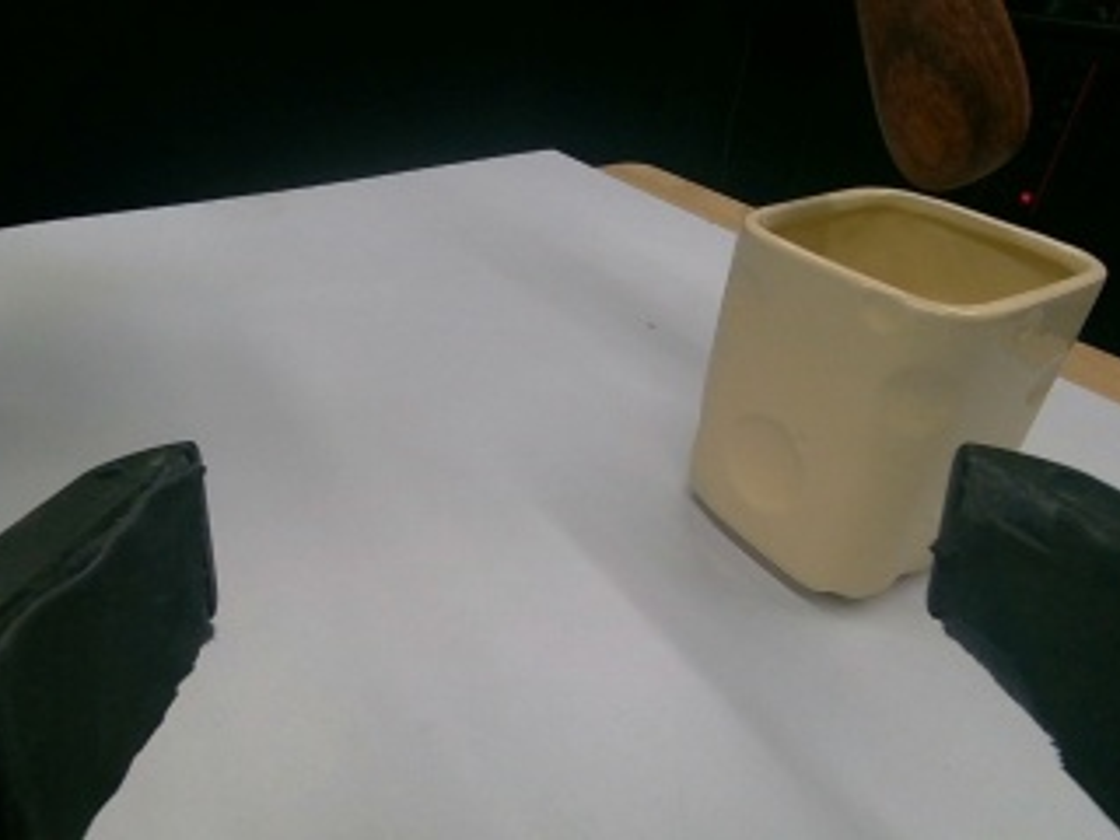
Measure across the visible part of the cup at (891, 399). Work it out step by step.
Actual span: about 9.6 cm
Edge pixels: (714, 337), (1017, 444)
Span in the image = sqrt((1017 - 714)^2 + (444 - 337)^2) = 321 px
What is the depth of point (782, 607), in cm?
24.9
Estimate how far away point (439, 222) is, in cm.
52.3
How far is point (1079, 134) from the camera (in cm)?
160.1
